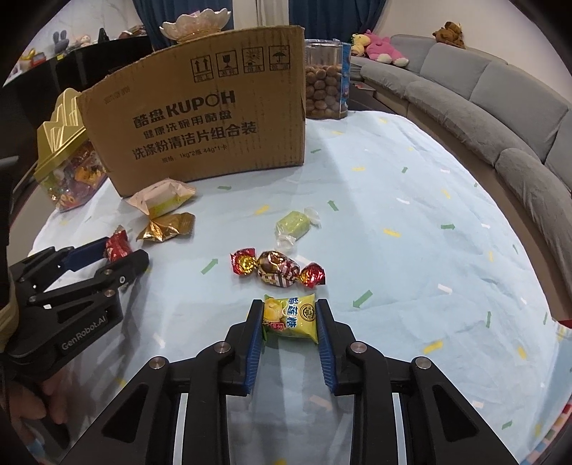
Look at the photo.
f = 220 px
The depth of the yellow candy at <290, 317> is 105 mm.
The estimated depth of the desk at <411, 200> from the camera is 192 mm.
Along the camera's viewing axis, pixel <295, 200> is 196 mm out.
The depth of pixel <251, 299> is 139 mm.
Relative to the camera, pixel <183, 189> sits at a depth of 191 mm.
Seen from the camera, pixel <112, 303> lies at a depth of 87 mm.
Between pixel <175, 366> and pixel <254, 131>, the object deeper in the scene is pixel <254, 131>.
